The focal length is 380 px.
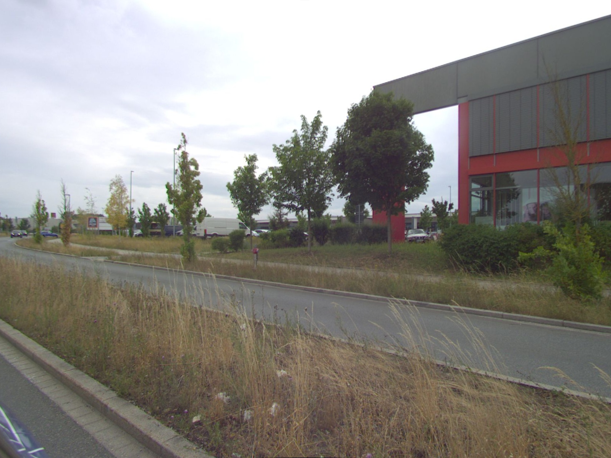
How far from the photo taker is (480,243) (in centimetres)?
1426

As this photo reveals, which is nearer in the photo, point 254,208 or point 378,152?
point 378,152

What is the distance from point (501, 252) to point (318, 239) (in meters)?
15.4

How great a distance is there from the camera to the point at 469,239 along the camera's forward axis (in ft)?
47.7

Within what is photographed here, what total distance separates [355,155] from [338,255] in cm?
599

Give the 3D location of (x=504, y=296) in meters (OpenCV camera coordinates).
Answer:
(4.32, 1.43, 8.26)

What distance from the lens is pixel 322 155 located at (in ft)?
71.0

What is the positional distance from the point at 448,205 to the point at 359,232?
30.1 ft

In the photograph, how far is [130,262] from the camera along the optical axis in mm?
19502

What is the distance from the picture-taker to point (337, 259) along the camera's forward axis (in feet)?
65.1

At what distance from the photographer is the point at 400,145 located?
54.2 ft

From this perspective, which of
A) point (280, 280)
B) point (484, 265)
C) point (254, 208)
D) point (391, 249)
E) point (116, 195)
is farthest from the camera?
point (116, 195)

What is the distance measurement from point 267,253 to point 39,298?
16563 millimetres

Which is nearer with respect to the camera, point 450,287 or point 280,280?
point 450,287

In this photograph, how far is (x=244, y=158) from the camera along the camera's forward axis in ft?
84.0

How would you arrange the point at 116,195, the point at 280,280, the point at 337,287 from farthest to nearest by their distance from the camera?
the point at 116,195 → the point at 280,280 → the point at 337,287

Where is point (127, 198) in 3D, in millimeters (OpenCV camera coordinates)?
(-18931, -3186, 40674)

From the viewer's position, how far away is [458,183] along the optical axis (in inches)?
931

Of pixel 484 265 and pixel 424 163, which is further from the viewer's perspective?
pixel 424 163

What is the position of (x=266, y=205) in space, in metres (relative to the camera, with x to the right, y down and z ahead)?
(-2.62, -1.58, 25.77)

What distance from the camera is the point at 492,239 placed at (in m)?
13.9

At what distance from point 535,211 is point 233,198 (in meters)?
18.1

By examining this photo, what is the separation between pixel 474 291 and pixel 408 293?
1600mm
